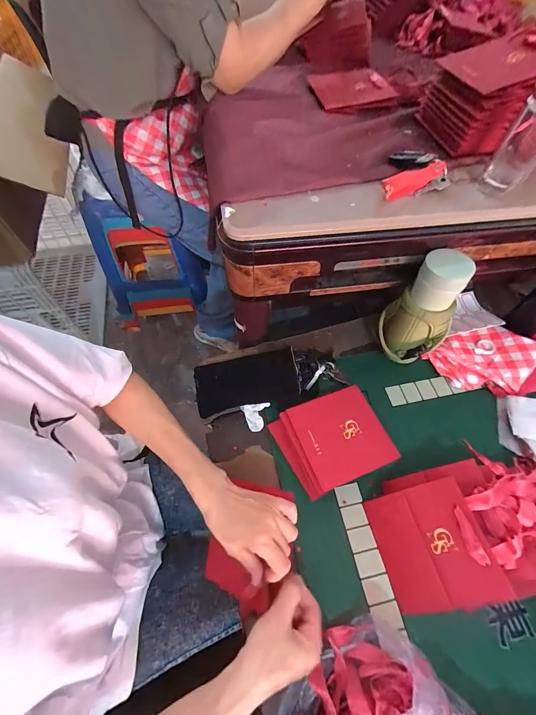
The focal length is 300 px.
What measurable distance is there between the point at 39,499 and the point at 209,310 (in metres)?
0.761

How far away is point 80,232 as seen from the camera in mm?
1432

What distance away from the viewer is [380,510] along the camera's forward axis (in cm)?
45.1

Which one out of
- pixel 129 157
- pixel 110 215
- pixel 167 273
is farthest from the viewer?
pixel 167 273

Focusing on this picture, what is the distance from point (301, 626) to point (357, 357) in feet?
1.409

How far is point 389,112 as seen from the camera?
530 mm

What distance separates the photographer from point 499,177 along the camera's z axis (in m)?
0.431

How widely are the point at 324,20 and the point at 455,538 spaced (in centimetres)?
92.8

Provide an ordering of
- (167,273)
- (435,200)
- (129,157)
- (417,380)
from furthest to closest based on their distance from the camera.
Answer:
(167,273) → (129,157) → (417,380) → (435,200)

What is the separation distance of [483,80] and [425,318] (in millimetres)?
359

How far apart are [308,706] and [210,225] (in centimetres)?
62.8

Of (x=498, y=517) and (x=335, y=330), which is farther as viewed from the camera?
(x=335, y=330)

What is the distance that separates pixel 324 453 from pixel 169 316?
87.0cm

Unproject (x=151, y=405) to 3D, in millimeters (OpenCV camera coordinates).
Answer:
(-156, 65, 406)

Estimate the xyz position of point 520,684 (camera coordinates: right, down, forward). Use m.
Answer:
(0.308, 0.399, 0.370)

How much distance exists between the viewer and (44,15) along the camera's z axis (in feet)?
2.820

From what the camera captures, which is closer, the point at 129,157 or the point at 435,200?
the point at 435,200

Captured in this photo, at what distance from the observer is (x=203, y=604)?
43.6 cm

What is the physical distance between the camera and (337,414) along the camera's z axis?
1.685ft

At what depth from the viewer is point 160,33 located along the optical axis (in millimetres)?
566

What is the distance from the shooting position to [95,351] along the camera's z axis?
1.261 feet

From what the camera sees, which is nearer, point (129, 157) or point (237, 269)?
point (237, 269)

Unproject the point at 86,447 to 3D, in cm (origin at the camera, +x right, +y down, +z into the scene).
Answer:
(-21.3, 10.6, 35.5)
